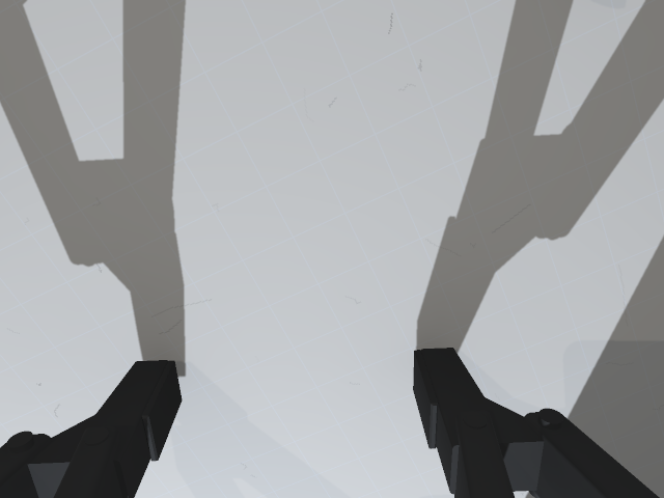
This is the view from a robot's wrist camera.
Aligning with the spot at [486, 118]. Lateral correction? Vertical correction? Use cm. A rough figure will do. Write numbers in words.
Right: four centimetres; up: six centimetres.
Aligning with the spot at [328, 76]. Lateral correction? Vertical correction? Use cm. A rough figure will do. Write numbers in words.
Right: one centimetre; up: seven centimetres.
